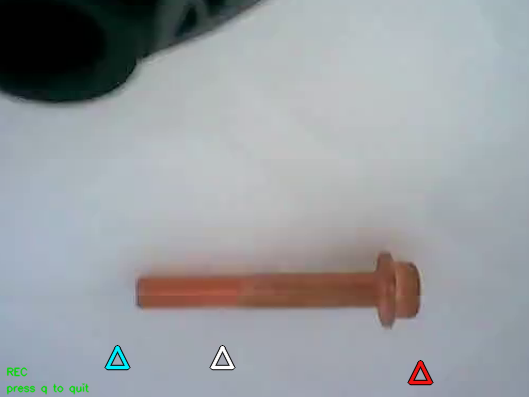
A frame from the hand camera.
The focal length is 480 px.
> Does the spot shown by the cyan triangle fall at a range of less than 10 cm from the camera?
no
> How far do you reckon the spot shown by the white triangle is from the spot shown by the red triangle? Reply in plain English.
The 3D distance between the spot shown by the white triangle and the spot shown by the red triangle comes to 11.1 cm.
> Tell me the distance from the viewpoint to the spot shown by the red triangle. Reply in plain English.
In this image, the depth of the spot shown by the red triangle is roughly 26.7 cm.
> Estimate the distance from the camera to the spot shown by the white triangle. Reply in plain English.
Measured from the camera, the spot shown by the white triangle is 27.5 cm away.
